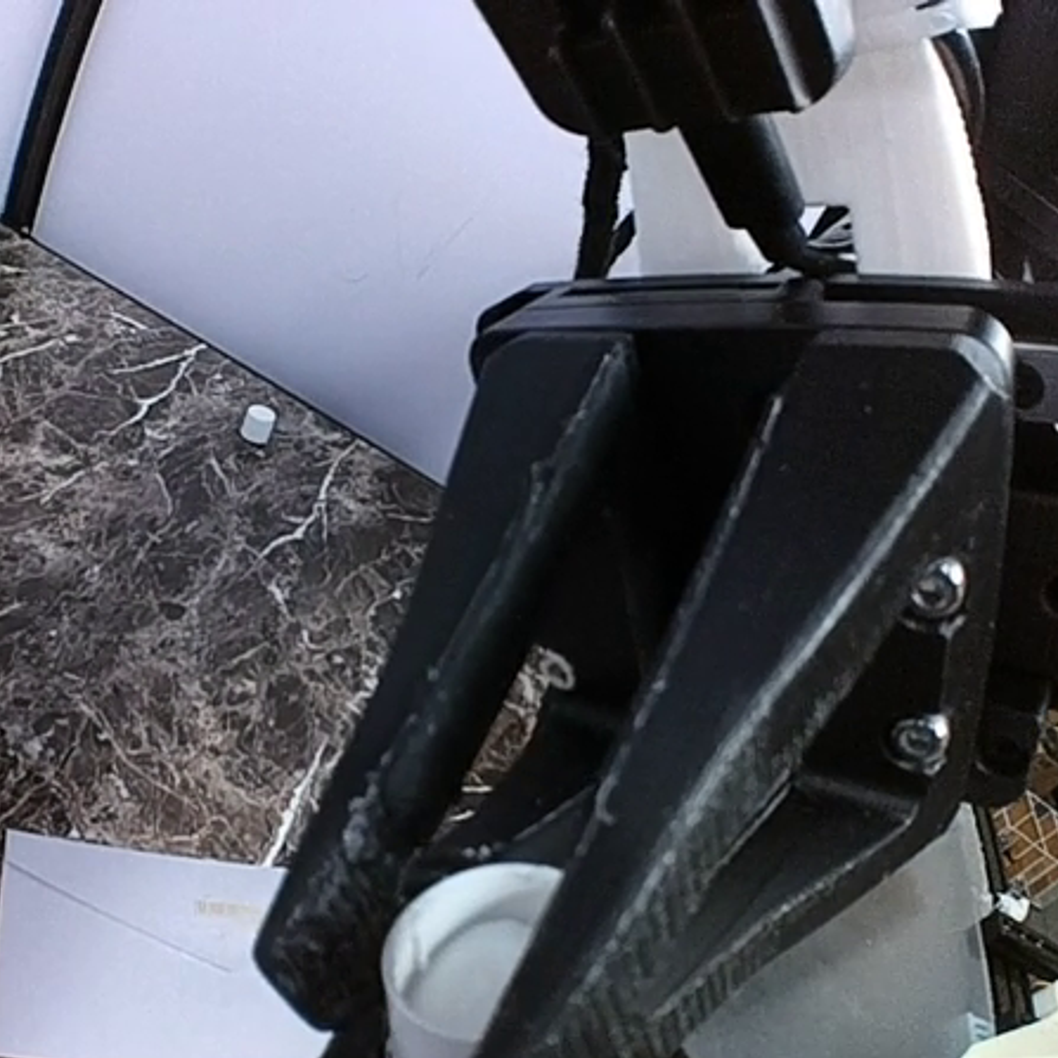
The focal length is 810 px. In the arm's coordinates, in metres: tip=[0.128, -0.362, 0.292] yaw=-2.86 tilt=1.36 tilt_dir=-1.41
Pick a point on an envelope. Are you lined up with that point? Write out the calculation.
Envelope: pixel (126, 969)
Where the gripper would land if it went straight down: (501, 1002)
Error right in the picture ~ -0.037 m
Error up in the picture ~ 0.096 m
Picture right, in the arm's axes = (cos(yaw), sin(yaw)) = (cos(-2.86), sin(-2.86)) = (-0.961, -0.278)
Picture up, in the arm's axes = (-sin(yaw), cos(yaw)) = (0.278, -0.961)
Move = error right * picture right + error up * picture up = -0.037 * (-0.961, -0.278) + 0.096 * (0.278, -0.961) = (0.062, -0.082) m
Goal = tip + move = (0.128, -0.362) + (0.062, -0.082) = (0.190, -0.444) m
Length of the move = sqrt(0.062**2 + (-0.082)**2) = 0.103 m
Lined up (within 0.02 m)? 0.103 >= 0.02, so no
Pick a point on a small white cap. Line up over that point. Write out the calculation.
Small white cap: pixel (457, 945)
Where the gripper would land if it went straight down: (501, 1002)
Error right in the picture ~ -0.019 m
Error up in the picture ~ -0.008 m (measured in the arm's xy plane; from this camera angle, the point appears above the landing spot)
Picture right, in the arm's axes = (cos(yaw), sin(yaw)) = (cos(-2.86), sin(-2.86)) = (-0.961, -0.278)
Picture up, in the arm's axes = (-sin(yaw), cos(yaw)) = (0.278, -0.961)
Move = error right * picture right + error up * picture up = -0.019 * (-0.961, -0.278) + (-0.008) * (0.278, -0.961) = (0.016, 0.013) m
Goal = tip + move = (0.128, -0.362) + (0.016, 0.013) = (0.144, -0.349) m
Length of the move = sqrt(0.016**2 + 0.013**2) = 0.021 m
Lined up before the move (within 0.02 m)? 0.021 >= 0.02, so no
